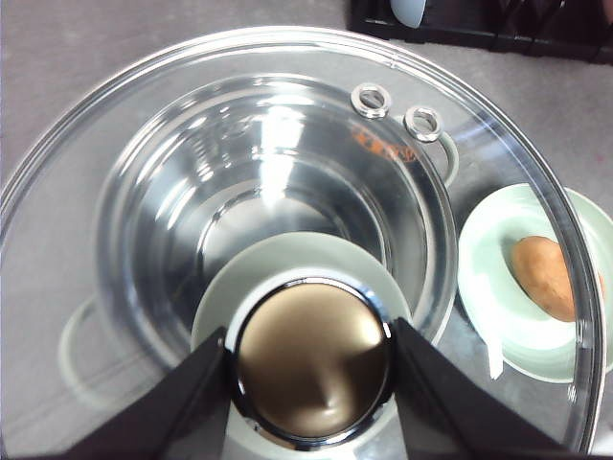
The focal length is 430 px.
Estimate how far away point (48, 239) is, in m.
0.399
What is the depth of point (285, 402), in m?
0.083
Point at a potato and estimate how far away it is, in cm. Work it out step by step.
Pixel: (537, 259)
Edge pixels: (530, 237), (552, 316)
Size in pixels = sqrt((552 - 530)**2 + (316 - 237)**2) = 82 px
Real size ~ 8.4 cm
Depth = focal length * real size / size in pixels = 430 * 8.4 / 82 = 44.0 cm
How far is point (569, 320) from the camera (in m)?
0.439
